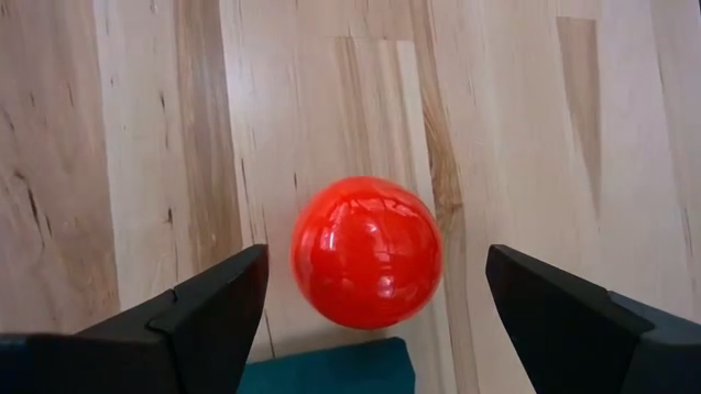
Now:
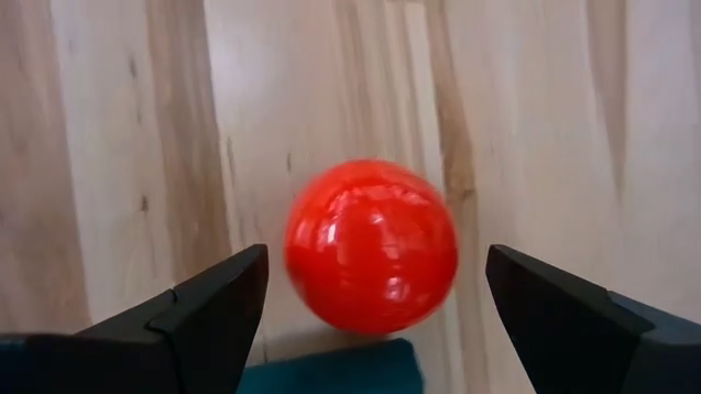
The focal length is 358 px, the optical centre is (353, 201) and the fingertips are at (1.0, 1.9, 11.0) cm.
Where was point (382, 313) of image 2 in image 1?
[376, 309]
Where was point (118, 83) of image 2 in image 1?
[150, 111]
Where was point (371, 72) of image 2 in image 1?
[367, 100]
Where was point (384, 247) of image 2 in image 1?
[378, 252]
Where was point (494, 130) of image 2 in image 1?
[478, 150]
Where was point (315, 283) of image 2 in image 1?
[318, 284]
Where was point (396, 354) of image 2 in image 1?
[391, 352]
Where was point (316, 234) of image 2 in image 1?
[318, 242]
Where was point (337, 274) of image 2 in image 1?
[337, 276]
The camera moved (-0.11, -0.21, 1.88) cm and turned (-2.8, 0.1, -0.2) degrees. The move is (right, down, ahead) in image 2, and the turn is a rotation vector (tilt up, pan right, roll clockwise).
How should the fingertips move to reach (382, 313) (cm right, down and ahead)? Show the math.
In image 1: (376, 309)
Lens distortion: small
Without the rotation = (376, 309) rotated by (2.8, -0.1, 0.2) degrees = (375, 290)
Disparity in y = 290 - 313 = -23 px
Pixels from centre = 290 - 201 = 89 px
Depth = (focal length · move down - pixels from centre · move ahead) / disparity = (358 · (-0.21) - 89 · 1.88) / (-23) = (-75.18 - 167.32) / (-23) = -242.5 / (-23) = 10.5 cm
Right of the camera = (x - centre x) · depth / focal length = (382 - 353) · 10.5 / 358 = 0.9 cm
Down from the camera = (y - centre y) · depth / focal length = (313 - 201) · 10.5 / 358 = 3.3 cm
From the fingertips = (right, down, depth) - fingertips = (0.9, 3.3, 10.5) - (1.0, 1.9, 11.0) = (-0.1, 1.4, -0.5) cm
Between the fingers? maybe
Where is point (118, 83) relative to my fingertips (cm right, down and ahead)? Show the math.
In image 1: (150, 111)
Lens distortion: small
Without the rotation = (150, 111) rotated by (2.8, -0.1, 0.2) degrees = (147, 91)
Disparity in x = 147 - 118 = 29 px
Pixels from centre = 147 - 353 = -206 px
Depth = (focal length · move right - pixels from centre · move ahead) / disparity = (358 · (-0.11) - (-206) · 1.88) / 29 = (-39.38 - (-387.28)) / 29 = 347.9 / 29 = 12.0 cm
Right of the camera = (x - centre x) · depth / focal length = (118 - 353) · 12.0 / 358 = -7.9 cm
Down from the camera = (y - centre y) · depth / focal length = (83 - 201) · 12.0 / 358 = -4.0 cm
From the fingertips = (right, down, depth) - fingertips = (-7.9, -4.0, 12.0) - (1.0, 1.9, 11.0) = (-8.9, -5.9, 1.0) cm
Between the fingers? no
